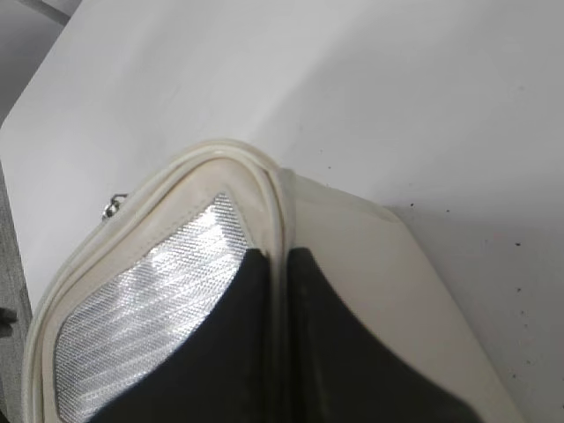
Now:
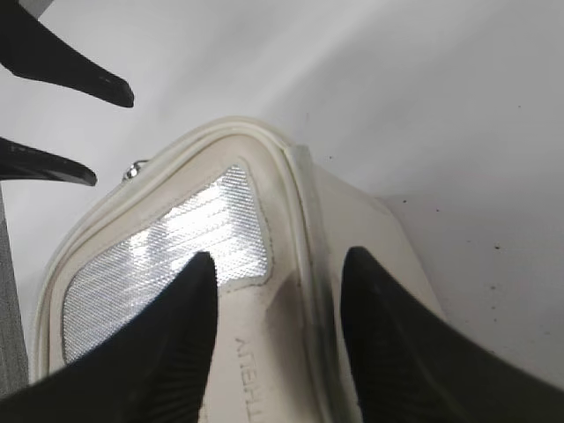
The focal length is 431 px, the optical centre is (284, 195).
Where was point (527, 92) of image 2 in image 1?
[535, 75]
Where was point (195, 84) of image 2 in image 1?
[191, 106]
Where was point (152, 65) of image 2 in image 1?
[149, 93]
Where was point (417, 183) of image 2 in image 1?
[426, 186]
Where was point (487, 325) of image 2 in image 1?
[519, 336]
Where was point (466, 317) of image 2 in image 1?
[495, 329]
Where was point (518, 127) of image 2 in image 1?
[529, 114]
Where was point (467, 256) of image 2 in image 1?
[489, 260]
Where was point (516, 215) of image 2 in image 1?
[538, 211]
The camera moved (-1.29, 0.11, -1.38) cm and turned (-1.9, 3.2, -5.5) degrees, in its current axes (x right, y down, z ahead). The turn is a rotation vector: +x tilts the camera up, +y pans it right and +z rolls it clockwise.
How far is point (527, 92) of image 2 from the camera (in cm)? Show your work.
Same point in image 1: (535, 75)
Lens distortion: small
Corrected for the turn = (535, 75) rotated by (1.9, -3.2, 5.5) degrees = (516, 86)
Parallax in x = 516 - 527 = -11 px
Pixels from centre = 516 - 284 = 232 px
Depth = (focal length * move right - pixels from centre * move ahead) / parallax = (431 * (-1.29) - 232 * (-1.38)) / (-11) = (-555.99 - (-320.16)) / (-11) = -235.83 / (-11) = 21.4 cm
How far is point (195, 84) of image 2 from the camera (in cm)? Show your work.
Same point in image 1: (191, 106)
Lens distortion: small
Corrected for the turn = (191, 106) rotated by (1.9, -3.2, 5.5) degrees = (175, 80)
Parallax in x = 175 - 195 = -20 px
Pixels from centre = 175 - 284 = -109 px
Depth = (focal length * move right - pixels from centre * move ahead) / parallax = (431 * (-1.29) - (-109) * (-1.38)) / (-20) = (-555.99 - 150.42) / (-20) = -706.41 / (-20) = 35.3 cm
